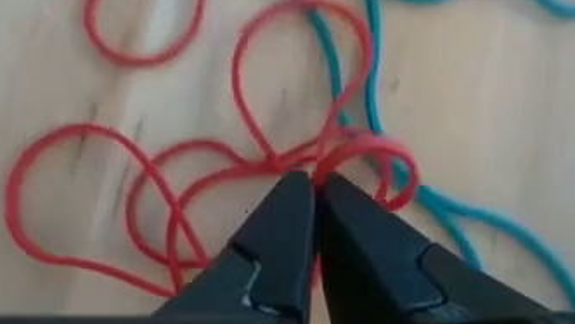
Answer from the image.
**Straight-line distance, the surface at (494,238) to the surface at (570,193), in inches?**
1.0 in

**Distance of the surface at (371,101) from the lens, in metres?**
0.147 m

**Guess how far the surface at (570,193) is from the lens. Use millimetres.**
149 mm

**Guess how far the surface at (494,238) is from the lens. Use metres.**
0.145 m

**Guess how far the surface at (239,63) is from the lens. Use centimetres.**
14.6 cm

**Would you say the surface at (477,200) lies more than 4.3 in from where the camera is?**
yes

